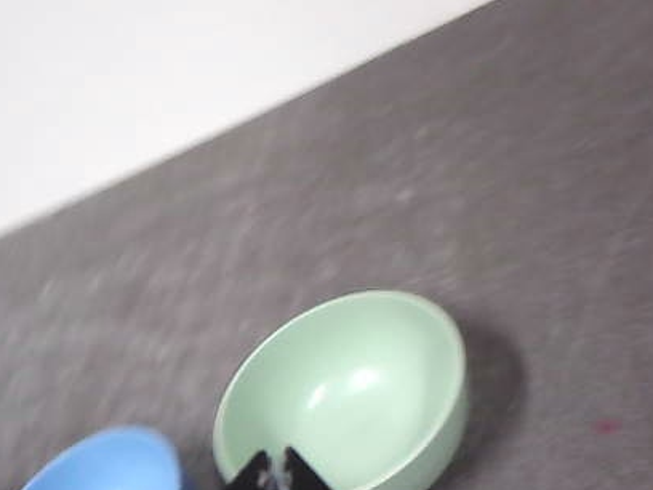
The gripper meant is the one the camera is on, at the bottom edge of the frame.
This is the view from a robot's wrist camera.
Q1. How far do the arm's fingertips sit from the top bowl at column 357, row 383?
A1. I estimate 296 mm.

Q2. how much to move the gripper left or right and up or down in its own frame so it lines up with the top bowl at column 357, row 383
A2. Go 49 mm to the right and 112 mm down.

